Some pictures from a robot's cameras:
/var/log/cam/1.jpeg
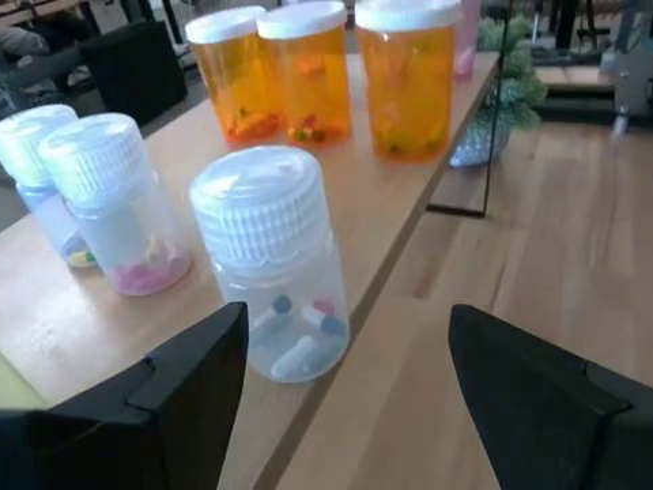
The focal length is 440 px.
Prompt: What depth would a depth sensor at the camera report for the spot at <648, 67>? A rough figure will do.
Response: 54 centimetres, roughly.

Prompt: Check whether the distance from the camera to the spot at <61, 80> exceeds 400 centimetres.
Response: No.

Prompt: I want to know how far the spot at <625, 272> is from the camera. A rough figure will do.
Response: 34 centimetres, roughly.

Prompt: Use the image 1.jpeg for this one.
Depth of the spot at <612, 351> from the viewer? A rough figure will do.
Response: 29 centimetres from the camera.

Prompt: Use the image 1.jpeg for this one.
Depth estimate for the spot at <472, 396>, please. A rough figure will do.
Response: About 9 centimetres from the camera.

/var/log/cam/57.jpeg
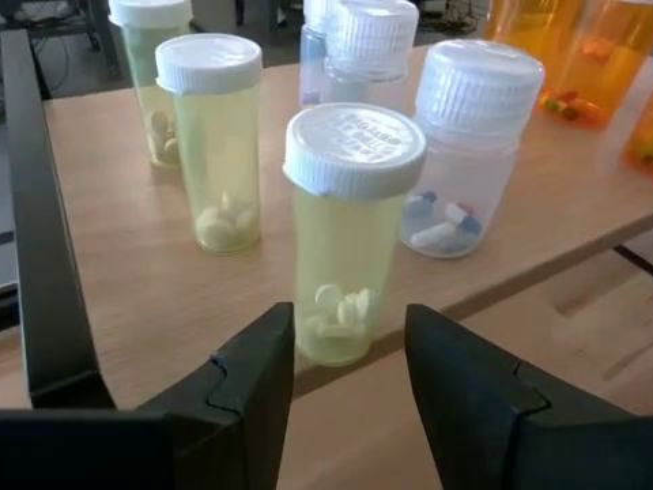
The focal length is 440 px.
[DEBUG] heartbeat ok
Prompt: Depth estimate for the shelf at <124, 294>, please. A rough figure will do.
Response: 13 centimetres or so.

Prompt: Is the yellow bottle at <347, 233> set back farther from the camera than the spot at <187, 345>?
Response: No.

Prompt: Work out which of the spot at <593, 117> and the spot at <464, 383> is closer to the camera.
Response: the spot at <464, 383>

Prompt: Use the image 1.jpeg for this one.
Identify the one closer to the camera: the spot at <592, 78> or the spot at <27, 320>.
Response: The spot at <27, 320> is closer.

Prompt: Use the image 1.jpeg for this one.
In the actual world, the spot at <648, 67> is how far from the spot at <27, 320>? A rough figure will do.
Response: I'd say 68 centimetres.

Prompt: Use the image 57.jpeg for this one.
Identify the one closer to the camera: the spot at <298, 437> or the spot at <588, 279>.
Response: The closer one is the spot at <298, 437>.

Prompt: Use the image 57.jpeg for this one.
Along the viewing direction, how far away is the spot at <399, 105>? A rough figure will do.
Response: Looks like 19 centimetres.

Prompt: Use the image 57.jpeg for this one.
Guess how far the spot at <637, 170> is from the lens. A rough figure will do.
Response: The depth is 21 centimetres.

